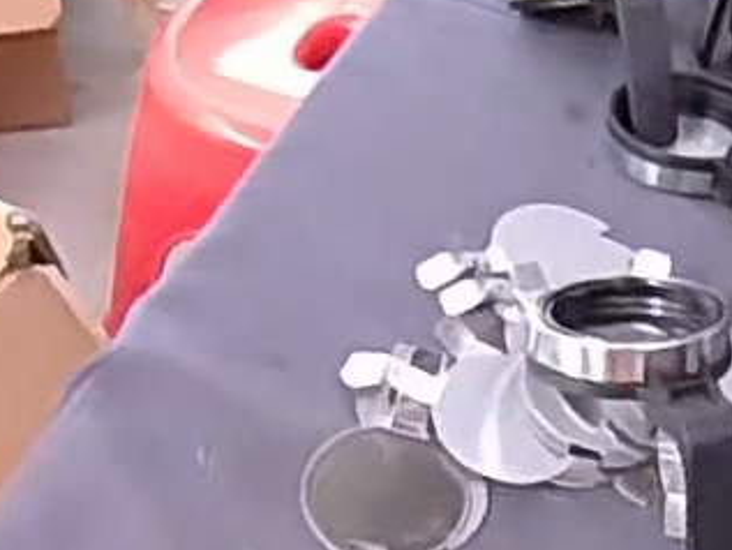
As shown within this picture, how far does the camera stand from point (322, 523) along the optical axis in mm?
489

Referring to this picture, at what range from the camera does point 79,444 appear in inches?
19.53

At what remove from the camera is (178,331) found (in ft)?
1.798

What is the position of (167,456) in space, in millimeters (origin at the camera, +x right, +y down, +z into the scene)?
(-68, 62, 498)

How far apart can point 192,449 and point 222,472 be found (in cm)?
1.4

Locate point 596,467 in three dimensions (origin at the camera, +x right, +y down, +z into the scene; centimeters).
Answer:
(8.2, 6.9, 51.0)

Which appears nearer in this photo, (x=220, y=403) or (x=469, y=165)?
(x=220, y=403)

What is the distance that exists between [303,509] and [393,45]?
0.948 feet

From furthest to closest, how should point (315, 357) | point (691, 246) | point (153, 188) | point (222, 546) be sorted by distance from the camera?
point (153, 188), point (691, 246), point (315, 357), point (222, 546)

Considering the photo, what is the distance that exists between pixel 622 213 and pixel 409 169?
0.094m

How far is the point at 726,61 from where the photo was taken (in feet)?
2.291

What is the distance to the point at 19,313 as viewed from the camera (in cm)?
74.2

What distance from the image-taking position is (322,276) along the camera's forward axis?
0.582 metres

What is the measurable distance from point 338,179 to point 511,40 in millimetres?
144

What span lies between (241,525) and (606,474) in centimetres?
13.0

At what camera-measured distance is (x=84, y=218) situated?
4.344 ft

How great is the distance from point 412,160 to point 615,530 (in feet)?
0.698

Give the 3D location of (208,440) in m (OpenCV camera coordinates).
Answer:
(-0.055, 0.058, 0.506)

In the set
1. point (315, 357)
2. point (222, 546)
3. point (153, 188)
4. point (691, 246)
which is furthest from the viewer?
point (153, 188)

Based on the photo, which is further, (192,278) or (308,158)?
(308,158)

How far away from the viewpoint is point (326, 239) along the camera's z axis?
601 mm

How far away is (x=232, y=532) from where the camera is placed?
48.3 centimetres

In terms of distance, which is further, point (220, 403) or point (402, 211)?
point (402, 211)
